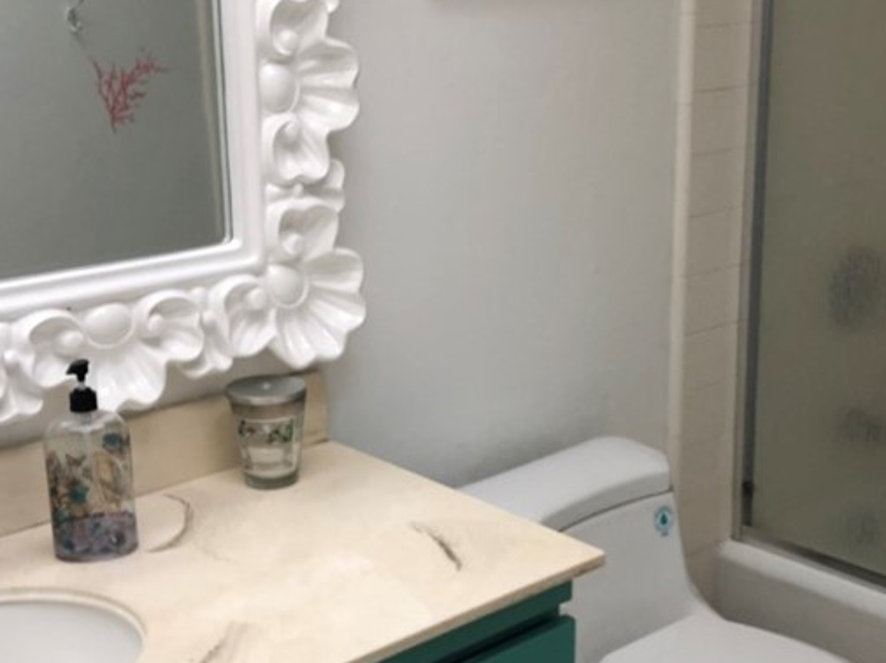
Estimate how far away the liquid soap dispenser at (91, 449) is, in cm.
166.0
